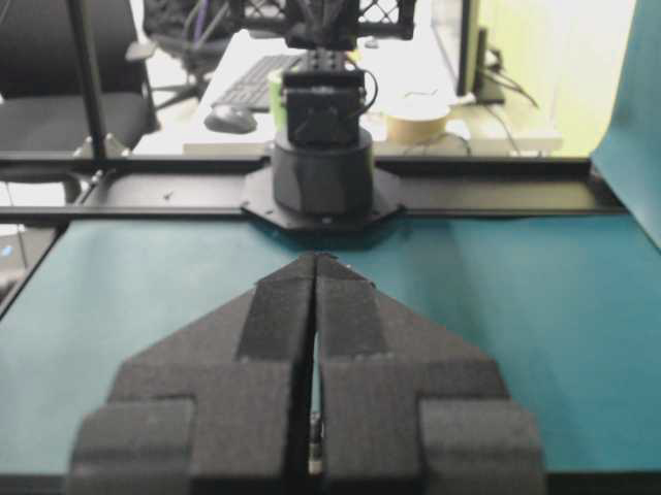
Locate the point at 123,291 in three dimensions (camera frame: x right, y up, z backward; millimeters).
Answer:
(-204, -34, -674)

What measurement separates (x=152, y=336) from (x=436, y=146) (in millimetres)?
682

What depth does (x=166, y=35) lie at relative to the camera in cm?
306.7

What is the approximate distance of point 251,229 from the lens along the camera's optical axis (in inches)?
31.16

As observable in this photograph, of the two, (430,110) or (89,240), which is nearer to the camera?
(89,240)

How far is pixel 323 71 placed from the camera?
0.68 m

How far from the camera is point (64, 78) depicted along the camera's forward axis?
1.80 metres

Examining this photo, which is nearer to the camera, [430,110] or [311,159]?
[311,159]

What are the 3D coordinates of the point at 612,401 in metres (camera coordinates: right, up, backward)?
(0.232, -0.117, -0.543)

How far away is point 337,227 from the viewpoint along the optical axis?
756mm

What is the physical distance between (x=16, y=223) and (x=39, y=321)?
22.1 centimetres

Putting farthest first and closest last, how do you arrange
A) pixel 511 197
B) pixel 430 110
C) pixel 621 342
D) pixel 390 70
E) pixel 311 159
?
pixel 390 70, pixel 430 110, pixel 511 197, pixel 311 159, pixel 621 342

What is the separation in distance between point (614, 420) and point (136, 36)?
5.521 feet

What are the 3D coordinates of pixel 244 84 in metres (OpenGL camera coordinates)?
(-0.169, 0.357, -1.383)

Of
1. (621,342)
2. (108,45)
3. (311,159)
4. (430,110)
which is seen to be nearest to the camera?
(621,342)

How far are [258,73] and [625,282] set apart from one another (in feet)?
3.17

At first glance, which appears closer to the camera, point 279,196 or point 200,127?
point 279,196

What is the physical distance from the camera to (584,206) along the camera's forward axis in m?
0.86

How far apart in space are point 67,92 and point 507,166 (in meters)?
1.34

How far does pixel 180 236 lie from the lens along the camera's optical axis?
772 millimetres

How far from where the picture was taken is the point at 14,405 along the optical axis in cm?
53.1

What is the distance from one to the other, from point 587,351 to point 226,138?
2.447ft

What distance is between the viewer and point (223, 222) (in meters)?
0.81
